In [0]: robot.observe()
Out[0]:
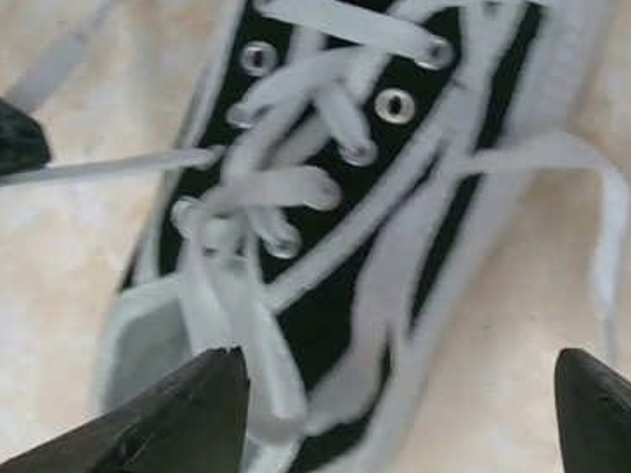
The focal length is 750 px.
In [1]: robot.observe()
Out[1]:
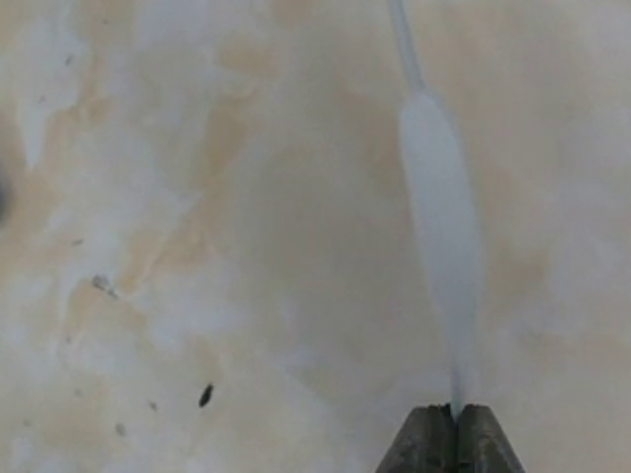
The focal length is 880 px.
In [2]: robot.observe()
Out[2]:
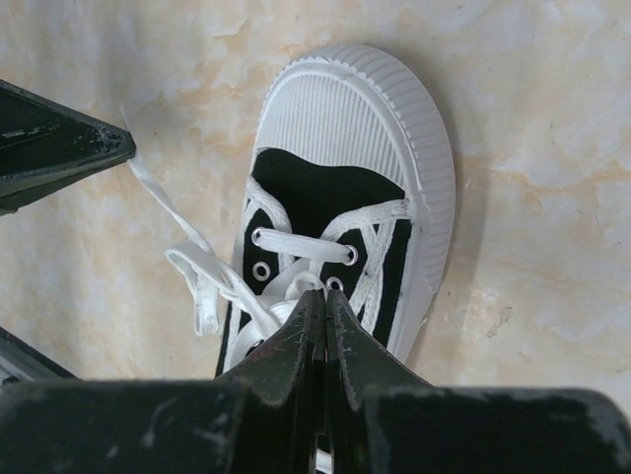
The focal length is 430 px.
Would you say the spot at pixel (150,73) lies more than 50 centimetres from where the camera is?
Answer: No
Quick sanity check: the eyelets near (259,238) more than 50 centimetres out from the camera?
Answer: No
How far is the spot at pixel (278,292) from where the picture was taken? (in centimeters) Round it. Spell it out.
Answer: Nineteen centimetres
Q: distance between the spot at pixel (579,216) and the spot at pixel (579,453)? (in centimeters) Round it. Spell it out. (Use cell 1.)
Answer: Five centimetres
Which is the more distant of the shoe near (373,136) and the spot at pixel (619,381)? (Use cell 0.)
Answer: The shoe near (373,136)
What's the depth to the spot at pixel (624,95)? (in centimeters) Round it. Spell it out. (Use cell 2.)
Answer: Fifteen centimetres
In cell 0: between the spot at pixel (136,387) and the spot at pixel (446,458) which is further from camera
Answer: The spot at pixel (446,458)
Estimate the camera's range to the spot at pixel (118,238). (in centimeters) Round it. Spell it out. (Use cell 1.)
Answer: Twenty centimetres
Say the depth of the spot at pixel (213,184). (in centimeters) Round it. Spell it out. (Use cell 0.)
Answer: Nineteen centimetres
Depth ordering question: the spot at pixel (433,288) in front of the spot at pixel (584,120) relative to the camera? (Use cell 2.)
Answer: No
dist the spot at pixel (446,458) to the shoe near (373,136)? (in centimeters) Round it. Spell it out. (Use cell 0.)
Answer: Twelve centimetres
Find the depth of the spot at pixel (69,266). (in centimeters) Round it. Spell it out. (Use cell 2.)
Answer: Thirty-nine centimetres
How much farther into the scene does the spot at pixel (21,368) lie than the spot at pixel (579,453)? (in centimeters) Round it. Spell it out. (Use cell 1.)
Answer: Four centimetres
